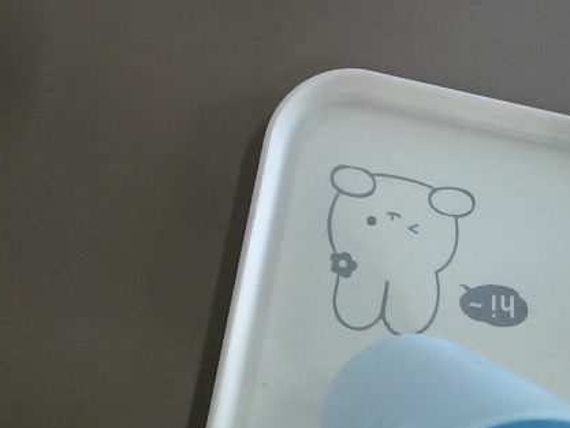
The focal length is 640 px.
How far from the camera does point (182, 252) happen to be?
24.5 centimetres

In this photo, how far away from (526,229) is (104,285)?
0.170 meters

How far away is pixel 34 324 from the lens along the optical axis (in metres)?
0.237

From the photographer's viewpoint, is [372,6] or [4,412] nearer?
[4,412]

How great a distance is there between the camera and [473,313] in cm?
25.5

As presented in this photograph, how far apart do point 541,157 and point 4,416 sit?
0.233 m

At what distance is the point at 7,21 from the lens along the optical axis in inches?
9.69

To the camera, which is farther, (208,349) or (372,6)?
(372,6)

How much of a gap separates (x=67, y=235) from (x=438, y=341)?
14.9cm

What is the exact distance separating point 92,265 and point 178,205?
39mm

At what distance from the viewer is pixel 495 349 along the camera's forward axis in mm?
255

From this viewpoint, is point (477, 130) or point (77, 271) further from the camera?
point (477, 130)

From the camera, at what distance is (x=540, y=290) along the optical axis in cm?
25.9

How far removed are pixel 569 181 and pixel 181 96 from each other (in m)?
0.165

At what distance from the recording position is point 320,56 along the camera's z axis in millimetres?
260

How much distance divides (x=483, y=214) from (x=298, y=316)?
0.284 feet

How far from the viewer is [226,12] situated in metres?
0.257

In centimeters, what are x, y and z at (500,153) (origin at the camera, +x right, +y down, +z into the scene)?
(9.0, -2.5, 26.3)

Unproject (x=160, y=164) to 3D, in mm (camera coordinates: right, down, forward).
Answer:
(-48, -19, 248)

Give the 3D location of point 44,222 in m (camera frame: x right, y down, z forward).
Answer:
(-0.090, 0.003, 0.241)

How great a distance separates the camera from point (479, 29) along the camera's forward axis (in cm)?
26.9
